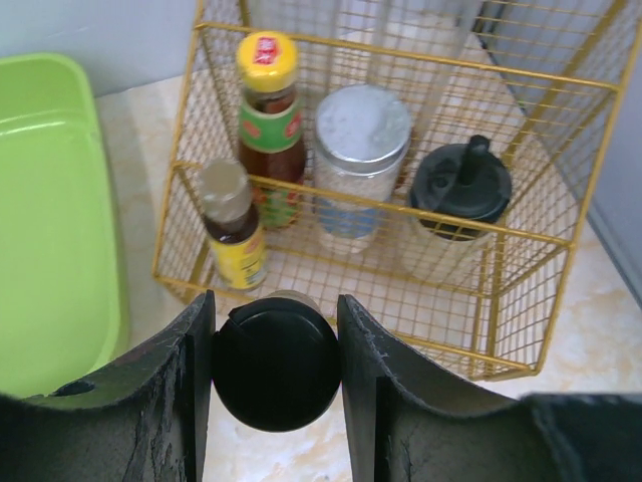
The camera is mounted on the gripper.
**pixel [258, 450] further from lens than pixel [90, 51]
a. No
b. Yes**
a. No

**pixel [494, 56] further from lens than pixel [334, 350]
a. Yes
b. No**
a. Yes

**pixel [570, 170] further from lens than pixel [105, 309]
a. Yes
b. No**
a. Yes

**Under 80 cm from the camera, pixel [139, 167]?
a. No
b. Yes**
b. Yes

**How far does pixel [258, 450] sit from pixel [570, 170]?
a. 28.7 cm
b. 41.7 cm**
b. 41.7 cm

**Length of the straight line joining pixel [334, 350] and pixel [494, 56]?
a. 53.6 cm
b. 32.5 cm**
a. 53.6 cm

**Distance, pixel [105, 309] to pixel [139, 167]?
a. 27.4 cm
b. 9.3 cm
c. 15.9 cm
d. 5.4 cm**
c. 15.9 cm

